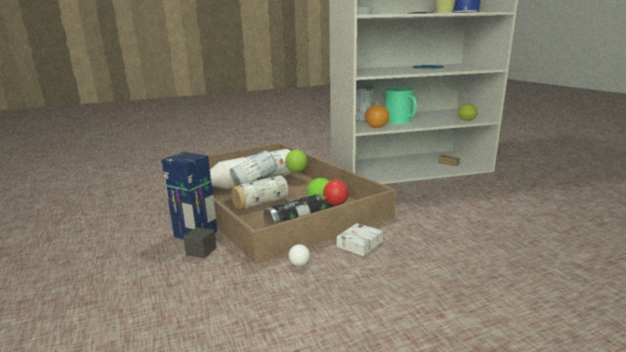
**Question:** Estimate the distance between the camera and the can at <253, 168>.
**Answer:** About 117 cm from the camera.

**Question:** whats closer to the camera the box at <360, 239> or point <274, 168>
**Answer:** It's the box at <360, 239>.

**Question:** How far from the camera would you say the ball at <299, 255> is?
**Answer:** The depth is 85 cm.

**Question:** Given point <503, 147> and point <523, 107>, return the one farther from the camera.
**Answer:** Looks like point <523, 107>.

